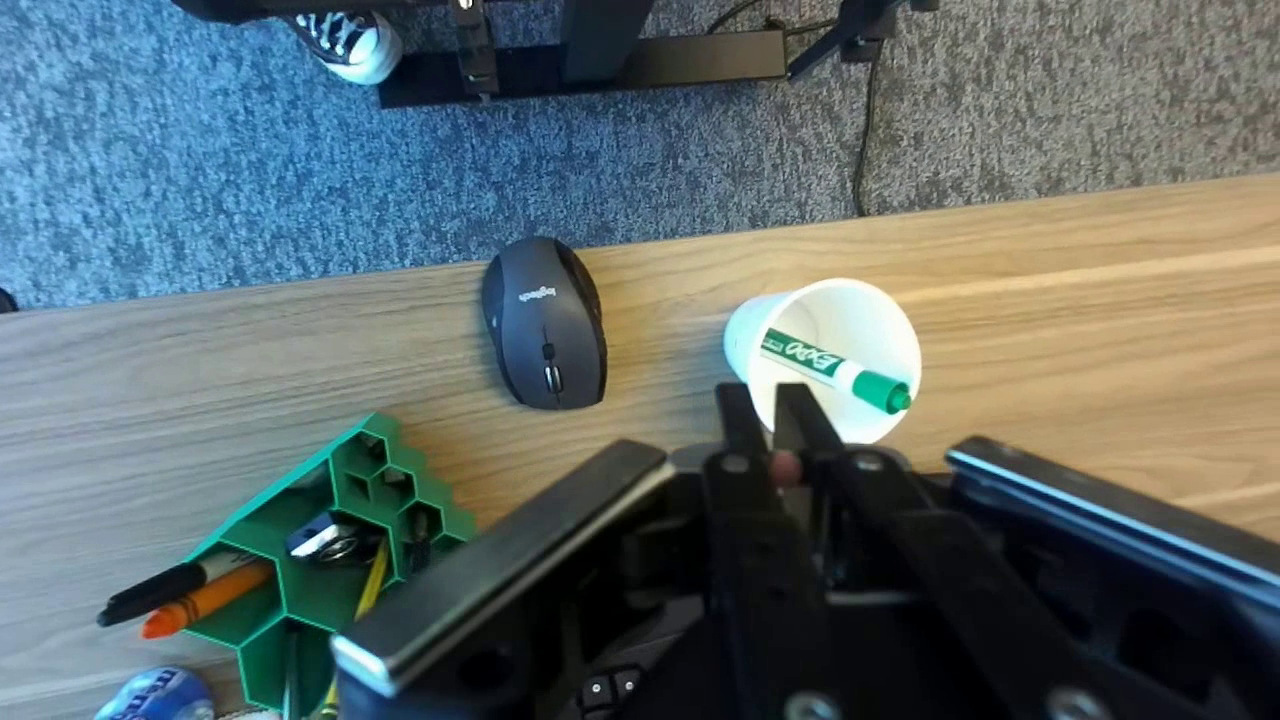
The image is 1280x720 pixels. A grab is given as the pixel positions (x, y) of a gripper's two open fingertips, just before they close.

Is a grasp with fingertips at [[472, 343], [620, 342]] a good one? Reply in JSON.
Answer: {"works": true}

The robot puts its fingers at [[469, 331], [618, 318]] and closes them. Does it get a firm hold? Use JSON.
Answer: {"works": true}

